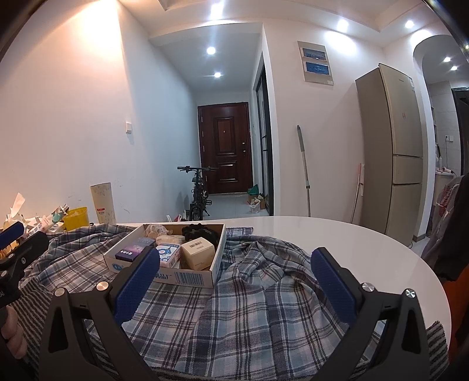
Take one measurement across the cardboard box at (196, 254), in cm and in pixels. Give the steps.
Actual size ≈ 6.0 cm
Opposite edges: (185, 260), (214, 247)
Apparent size = √((214 - 185)² + (260 - 247)²) = 32 px
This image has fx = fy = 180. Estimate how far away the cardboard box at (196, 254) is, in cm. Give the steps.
Distance from the camera = focal length · actual size / apparent size = 180 · 6.0 / 32 = 33.8 cm
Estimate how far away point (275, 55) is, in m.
1.304
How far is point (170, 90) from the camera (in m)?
2.154
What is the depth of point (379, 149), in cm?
120.4
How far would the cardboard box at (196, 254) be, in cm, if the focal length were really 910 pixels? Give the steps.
Distance from the camera = focal length · actual size / apparent size = 910 · 6.0 / 32 = 170.6 cm
